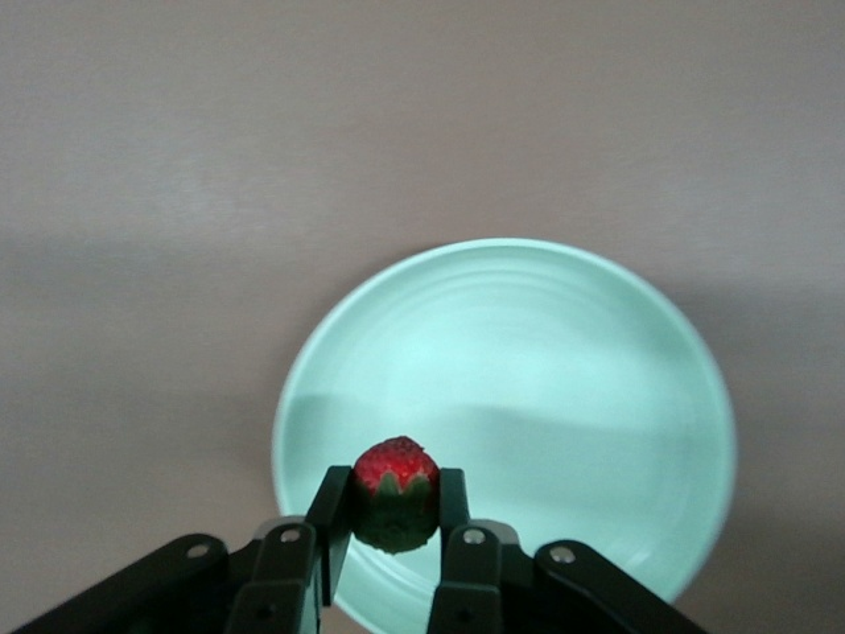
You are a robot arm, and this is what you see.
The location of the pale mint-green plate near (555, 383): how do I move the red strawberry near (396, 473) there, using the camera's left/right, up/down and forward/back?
Right by 6.8cm, up by 1.3cm and forward by 9.6cm

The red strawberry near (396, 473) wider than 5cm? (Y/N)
N

